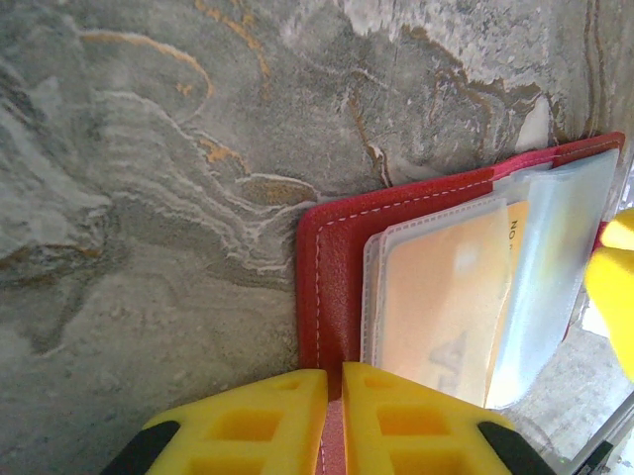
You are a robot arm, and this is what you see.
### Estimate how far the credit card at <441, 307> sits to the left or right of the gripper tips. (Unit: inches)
Close to 1.1in to the right.

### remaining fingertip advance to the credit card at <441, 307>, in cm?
1.3cm along the approach axis.

